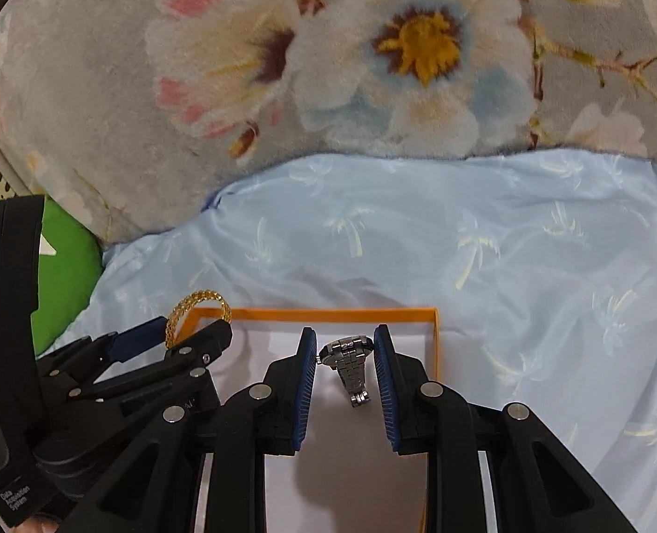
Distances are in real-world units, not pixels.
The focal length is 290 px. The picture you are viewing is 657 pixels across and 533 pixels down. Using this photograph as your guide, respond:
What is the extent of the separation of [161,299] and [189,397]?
0.240 metres

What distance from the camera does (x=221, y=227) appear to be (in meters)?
0.308

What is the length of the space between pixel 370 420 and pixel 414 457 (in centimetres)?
3.6

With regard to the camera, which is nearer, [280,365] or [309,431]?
[280,365]

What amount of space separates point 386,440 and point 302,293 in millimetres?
125

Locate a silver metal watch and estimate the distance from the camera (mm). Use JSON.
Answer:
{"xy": [349, 363], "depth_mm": 132}

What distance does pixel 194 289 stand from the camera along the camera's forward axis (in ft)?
0.931

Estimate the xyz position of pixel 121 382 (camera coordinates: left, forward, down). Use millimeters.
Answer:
(86, 90, 48)

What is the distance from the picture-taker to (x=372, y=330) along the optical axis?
19.3 centimetres

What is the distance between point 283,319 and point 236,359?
55mm

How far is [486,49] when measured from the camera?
0.153 meters

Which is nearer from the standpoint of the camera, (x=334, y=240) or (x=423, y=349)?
(x=423, y=349)

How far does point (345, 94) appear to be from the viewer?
219mm

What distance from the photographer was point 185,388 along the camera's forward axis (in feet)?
0.319

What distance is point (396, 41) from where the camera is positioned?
0.166 metres

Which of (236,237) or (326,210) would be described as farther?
(236,237)

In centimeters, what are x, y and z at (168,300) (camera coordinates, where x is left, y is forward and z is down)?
(18.0, 28.8, 3.8)

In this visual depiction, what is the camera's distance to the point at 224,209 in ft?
1.043
